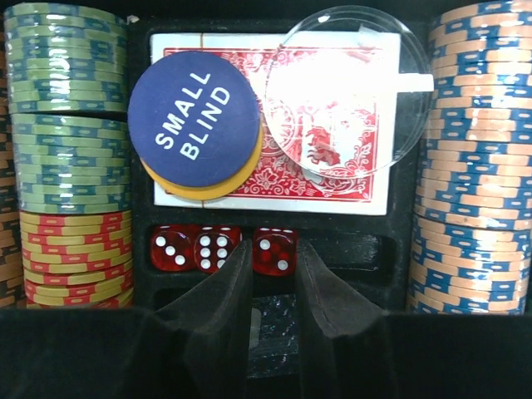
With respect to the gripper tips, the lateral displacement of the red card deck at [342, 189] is 0.025 m to the right.
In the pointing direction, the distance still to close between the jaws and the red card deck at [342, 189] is 0.009 m.
